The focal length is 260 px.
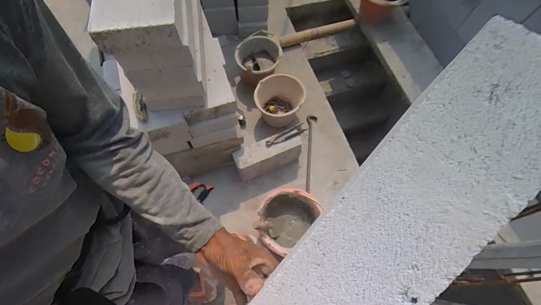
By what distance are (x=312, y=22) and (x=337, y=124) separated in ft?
3.355

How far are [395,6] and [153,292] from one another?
1847mm

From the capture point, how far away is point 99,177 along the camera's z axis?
13.95 inches

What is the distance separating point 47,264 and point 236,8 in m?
1.762

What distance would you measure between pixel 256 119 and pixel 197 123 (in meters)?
0.612

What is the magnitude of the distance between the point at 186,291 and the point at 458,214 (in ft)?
3.416

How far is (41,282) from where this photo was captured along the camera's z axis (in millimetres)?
278

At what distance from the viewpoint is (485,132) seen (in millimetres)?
142

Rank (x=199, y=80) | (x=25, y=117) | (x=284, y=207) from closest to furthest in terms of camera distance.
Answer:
(x=25, y=117), (x=199, y=80), (x=284, y=207)

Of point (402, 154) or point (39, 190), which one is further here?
point (39, 190)

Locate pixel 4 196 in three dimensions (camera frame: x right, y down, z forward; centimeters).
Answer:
(-20.0, 3.3, 19.2)

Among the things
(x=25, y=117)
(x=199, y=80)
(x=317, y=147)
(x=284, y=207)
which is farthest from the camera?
(x=317, y=147)

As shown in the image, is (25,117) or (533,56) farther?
(25,117)

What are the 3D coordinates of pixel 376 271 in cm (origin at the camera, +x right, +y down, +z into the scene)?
(6.3, 7.1, 15.4)

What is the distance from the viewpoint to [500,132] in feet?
0.460

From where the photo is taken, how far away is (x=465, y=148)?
0.474 ft

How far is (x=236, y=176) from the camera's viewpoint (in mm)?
1405

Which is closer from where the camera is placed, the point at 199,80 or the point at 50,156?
the point at 50,156

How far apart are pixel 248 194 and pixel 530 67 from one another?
1.281 metres

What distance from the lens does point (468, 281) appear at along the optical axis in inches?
31.39

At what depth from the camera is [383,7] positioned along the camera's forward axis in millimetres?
1602

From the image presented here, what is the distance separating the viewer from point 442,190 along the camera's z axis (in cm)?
14.6

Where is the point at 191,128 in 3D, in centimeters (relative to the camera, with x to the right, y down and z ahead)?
(-31.9, -9.7, 103.7)
